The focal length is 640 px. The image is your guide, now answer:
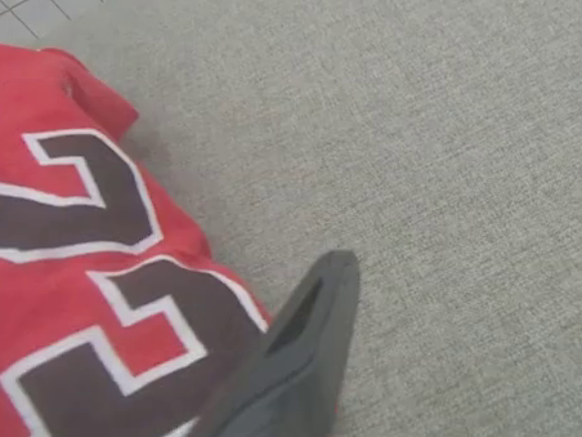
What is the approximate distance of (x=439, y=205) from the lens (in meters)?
0.179

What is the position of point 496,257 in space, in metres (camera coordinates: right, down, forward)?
(0.054, 0.010, 0.161)

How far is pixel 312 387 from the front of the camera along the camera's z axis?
85 mm

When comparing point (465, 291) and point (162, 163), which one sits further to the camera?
point (162, 163)

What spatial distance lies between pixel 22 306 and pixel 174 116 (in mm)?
132

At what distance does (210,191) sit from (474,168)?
92 mm

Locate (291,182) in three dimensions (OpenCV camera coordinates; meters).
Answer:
(0.002, -0.012, 0.212)

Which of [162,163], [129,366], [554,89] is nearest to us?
[129,366]

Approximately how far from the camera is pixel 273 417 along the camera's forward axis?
79 millimetres

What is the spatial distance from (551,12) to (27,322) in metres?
0.180

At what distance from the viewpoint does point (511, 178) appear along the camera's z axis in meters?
0.173

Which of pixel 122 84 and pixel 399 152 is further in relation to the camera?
pixel 122 84

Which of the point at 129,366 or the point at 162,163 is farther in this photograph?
the point at 162,163

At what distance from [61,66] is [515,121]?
0.137 metres

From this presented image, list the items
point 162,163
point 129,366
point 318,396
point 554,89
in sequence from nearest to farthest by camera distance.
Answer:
point 318,396 < point 129,366 < point 554,89 < point 162,163

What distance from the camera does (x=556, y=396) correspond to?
5.29 inches

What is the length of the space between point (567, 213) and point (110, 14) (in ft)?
0.985

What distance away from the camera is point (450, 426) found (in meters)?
0.142

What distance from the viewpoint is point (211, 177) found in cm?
23.2

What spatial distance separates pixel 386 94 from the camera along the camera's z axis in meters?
0.217

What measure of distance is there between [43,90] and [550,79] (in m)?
0.147

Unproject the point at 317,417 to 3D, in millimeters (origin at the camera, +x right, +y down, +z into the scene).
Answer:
(4, 26, 87)

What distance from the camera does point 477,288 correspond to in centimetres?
15.8
